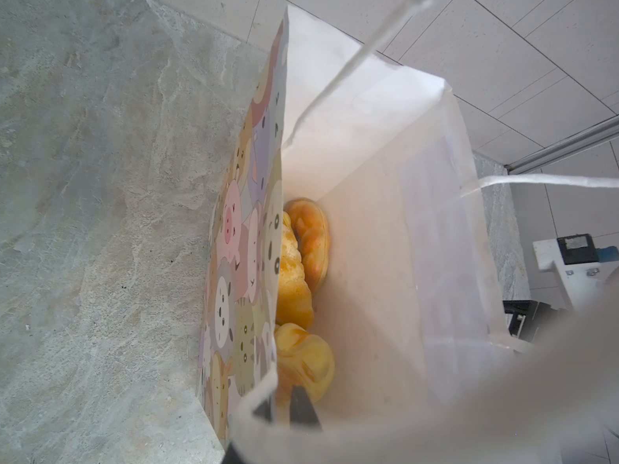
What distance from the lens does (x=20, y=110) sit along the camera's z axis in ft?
0.872

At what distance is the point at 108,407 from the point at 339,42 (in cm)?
35.4

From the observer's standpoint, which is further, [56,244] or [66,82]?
[66,82]

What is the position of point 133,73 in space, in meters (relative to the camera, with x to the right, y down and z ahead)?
(-0.242, -0.202, 0.343)

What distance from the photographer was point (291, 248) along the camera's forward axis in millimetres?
280

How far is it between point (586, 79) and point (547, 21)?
178 mm

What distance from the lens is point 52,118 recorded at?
28.0 cm

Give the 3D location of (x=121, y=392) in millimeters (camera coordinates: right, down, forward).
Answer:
(-197, 158, 250)

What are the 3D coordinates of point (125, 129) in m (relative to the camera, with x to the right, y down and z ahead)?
(-0.237, -0.123, 0.319)

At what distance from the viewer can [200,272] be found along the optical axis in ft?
1.055

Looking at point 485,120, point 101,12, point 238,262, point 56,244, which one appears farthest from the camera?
point 485,120

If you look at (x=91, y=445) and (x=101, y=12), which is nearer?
(x=91, y=445)

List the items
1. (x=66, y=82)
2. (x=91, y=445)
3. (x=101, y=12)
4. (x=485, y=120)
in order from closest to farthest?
1. (x=91, y=445)
2. (x=66, y=82)
3. (x=101, y=12)
4. (x=485, y=120)

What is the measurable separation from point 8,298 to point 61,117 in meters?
0.197

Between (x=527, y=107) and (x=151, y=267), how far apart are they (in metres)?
0.821

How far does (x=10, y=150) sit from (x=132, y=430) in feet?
1.012

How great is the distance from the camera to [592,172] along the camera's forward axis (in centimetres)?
73.8

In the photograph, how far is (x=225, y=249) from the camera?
0.680 feet

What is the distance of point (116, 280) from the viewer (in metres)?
0.272

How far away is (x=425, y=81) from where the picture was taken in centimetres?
17.5

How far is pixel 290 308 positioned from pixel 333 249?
0.269 feet

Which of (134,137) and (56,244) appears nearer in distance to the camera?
(56,244)

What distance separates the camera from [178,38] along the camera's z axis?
1.286 ft
